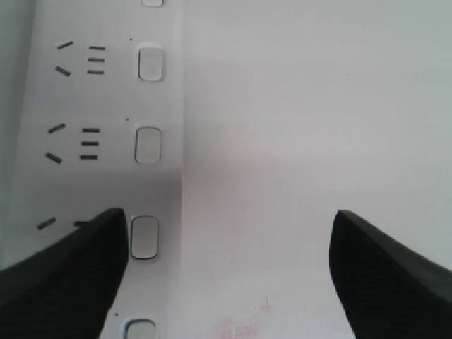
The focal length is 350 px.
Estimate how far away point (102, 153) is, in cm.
15.7
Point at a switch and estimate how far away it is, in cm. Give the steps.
Location: (151, 56)
Edges: (138, 64), (162, 64)
Apparent span = 162 - 138 = 24 px
Physical span ≈ 1.2 cm
Distance from the camera = focal length × physical span / apparent span = 350 × 1.2 / 24 = 17.5 cm
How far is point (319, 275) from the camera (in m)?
0.187
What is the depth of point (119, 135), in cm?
16.0
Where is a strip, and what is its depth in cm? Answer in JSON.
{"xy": [52, 220], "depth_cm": 14.7}
